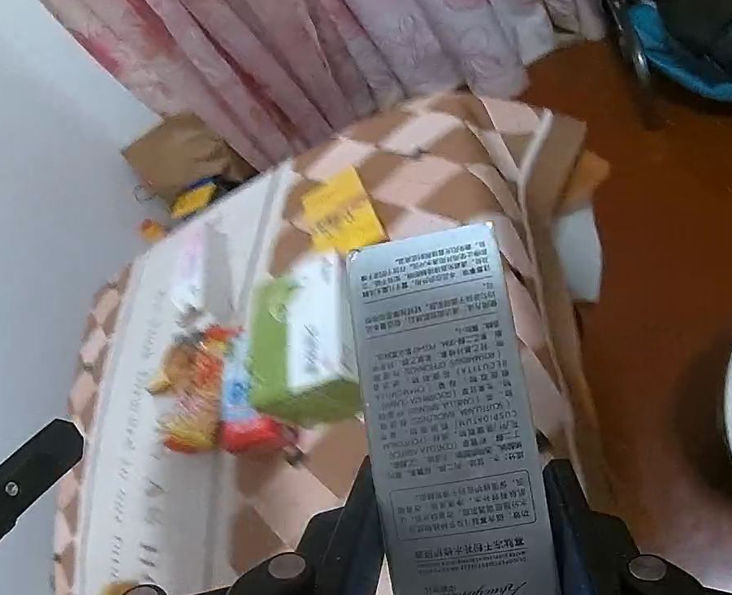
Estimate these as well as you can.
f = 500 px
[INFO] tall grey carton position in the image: column 452, row 434
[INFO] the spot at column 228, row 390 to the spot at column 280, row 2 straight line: 82.3 cm.
